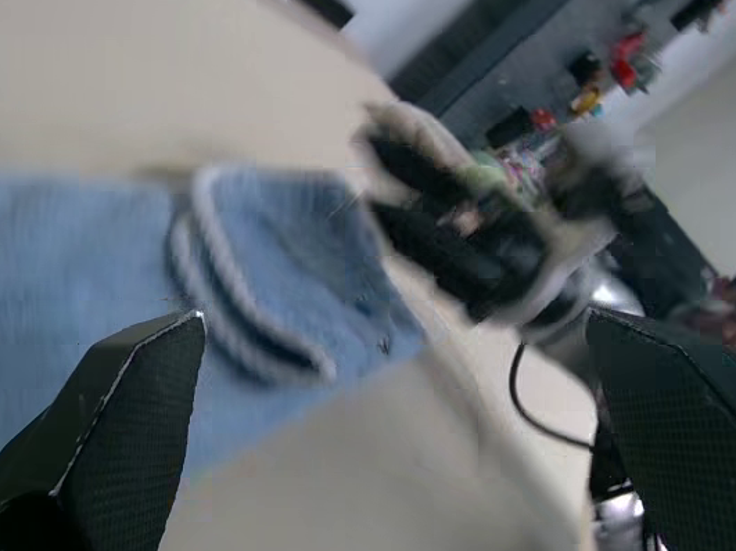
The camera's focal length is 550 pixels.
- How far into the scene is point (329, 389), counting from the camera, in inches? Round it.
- 10 in
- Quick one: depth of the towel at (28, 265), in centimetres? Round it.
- 15 cm
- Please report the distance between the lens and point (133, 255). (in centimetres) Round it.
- 19 cm
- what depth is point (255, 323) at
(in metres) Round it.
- 0.21 m
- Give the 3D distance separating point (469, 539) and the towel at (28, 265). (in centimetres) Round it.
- 23 cm
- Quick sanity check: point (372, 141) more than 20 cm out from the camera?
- yes
